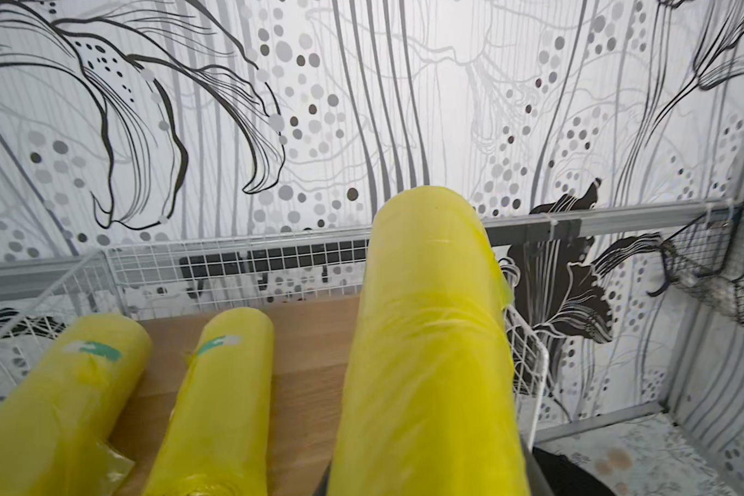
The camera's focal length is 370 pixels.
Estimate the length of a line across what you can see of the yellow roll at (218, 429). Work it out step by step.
Physical size ≈ 5.2 cm
Edge pixels: (173, 413), (266, 447)
Size in the image = √((266 − 173)² + (447 − 413)²) = 99 px
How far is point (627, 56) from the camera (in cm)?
48.6
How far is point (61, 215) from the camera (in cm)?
39.4
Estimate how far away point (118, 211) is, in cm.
40.7
